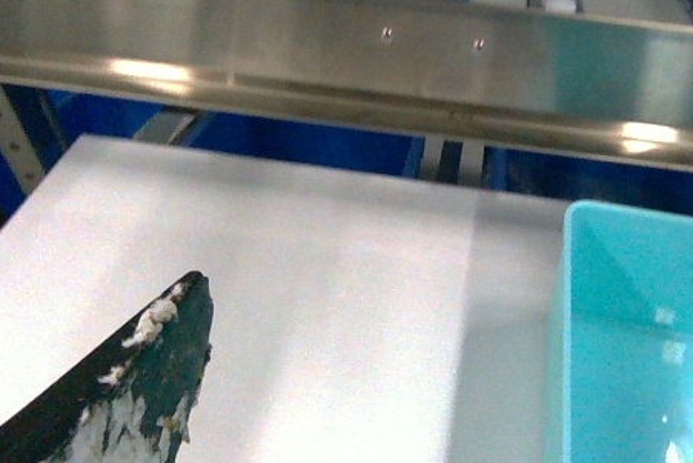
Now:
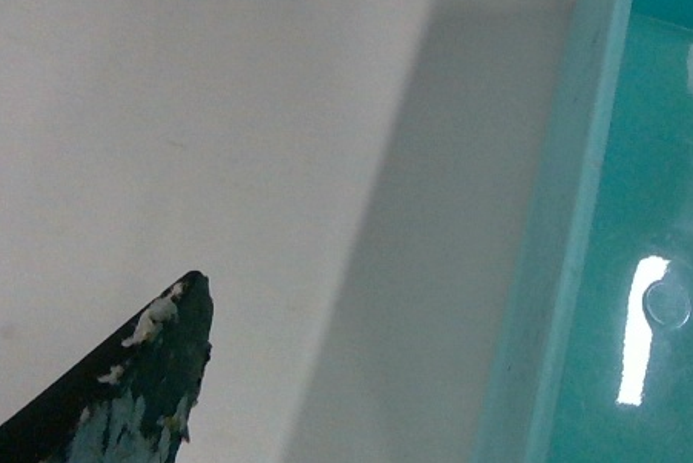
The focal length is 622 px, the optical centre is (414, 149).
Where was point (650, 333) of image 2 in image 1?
out of view
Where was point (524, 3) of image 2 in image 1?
[518, 317]
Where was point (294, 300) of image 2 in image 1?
out of view
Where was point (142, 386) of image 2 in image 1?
on the gripper
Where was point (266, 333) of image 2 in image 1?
out of view
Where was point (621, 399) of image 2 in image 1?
out of view
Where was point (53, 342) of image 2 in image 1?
out of view
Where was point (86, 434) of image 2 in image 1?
on the gripper
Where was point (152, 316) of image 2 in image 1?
on the gripper
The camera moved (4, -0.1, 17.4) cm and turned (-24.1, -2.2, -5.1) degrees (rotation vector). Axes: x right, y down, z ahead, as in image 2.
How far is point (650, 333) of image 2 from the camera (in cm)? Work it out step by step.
In image 1: out of view, so can't triangulate
Depth ≈ 19.9 cm
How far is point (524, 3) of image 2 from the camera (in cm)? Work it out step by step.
In image 1: (518, 317)
Lens distortion: small
Without the rotation = (518, 317) rotated by (24.1, 2.2, 5.1) degrees = (537, 61)
Parallax in y = 61 − 3 = 58 px
Pixels from centre = 61 − 149 = -88 px
Depth = (focal length × move down − pixels from centre × move ahead) ÷ parallax = (622 × (-0.1) − (-88) × 17.4) ÷ 58 = (-62.2 − (-1531.2)) ÷ 58 = 1469 ÷ 58 = 25.3 cm
